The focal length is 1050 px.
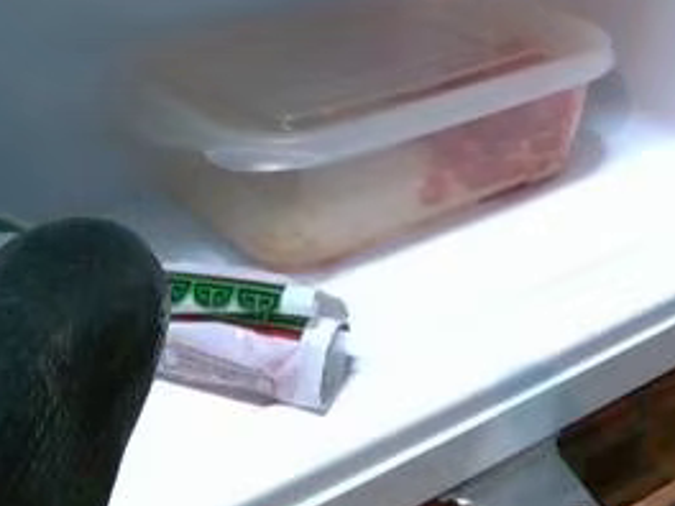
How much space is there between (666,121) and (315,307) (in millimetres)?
224

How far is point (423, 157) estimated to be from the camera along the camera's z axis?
39.9 centimetres

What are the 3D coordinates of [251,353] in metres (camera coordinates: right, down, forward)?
(-0.028, 0.033, 0.348)

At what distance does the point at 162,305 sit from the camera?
0.335 ft

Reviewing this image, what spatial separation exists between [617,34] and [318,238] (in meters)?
0.208

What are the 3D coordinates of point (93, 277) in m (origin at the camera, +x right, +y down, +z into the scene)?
(-0.020, 0.002, 0.089)

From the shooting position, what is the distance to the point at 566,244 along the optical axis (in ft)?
1.348

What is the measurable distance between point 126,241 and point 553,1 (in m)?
0.463

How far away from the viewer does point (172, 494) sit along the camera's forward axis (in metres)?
0.311

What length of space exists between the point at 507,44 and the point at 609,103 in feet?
0.241

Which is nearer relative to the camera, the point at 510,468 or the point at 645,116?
the point at 510,468

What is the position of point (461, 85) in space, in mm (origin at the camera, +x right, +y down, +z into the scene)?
(50, -67, 413)

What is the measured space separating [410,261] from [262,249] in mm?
57

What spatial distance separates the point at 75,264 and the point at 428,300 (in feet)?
0.987

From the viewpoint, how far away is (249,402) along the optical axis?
0.342 m

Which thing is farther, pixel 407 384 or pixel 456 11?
pixel 456 11

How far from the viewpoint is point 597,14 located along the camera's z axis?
1.664ft

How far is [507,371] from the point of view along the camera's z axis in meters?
0.352

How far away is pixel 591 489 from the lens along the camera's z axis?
370 mm

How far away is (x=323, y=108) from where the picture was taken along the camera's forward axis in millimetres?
402
